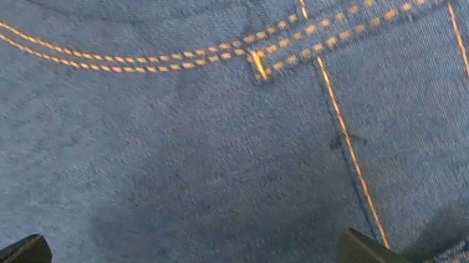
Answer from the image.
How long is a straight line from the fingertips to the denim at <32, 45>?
Approx. 9 centimeters.
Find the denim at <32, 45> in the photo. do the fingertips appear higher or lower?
Lower.
